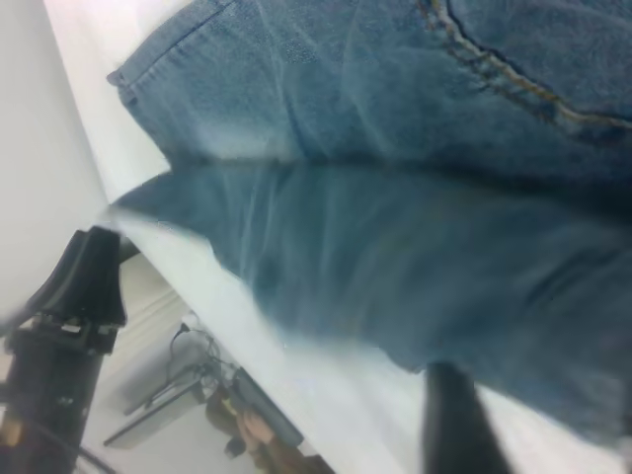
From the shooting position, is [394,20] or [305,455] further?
[305,455]

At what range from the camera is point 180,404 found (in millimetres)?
2723

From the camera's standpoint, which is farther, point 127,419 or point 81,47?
point 127,419

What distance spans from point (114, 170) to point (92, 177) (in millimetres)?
107

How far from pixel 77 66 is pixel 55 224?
0.39 m

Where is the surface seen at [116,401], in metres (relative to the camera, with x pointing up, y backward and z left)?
(-0.657, -2.495, 0.802)

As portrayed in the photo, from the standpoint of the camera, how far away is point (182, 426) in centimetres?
294.6

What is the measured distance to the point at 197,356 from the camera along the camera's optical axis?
256.0 centimetres

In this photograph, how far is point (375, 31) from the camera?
205 millimetres

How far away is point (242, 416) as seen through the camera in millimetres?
2451

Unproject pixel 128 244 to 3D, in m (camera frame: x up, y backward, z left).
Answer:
(-0.004, -1.168, 0.352)

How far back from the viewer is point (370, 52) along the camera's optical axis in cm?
20.9

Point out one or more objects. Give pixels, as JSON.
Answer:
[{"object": "denim", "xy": [415, 257]}]

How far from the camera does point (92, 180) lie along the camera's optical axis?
2.991 feet

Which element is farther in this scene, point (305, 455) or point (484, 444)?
point (305, 455)

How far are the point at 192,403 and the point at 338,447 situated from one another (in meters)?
2.23

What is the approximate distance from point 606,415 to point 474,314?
0.164 feet

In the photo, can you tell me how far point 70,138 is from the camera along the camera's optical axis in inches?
31.54
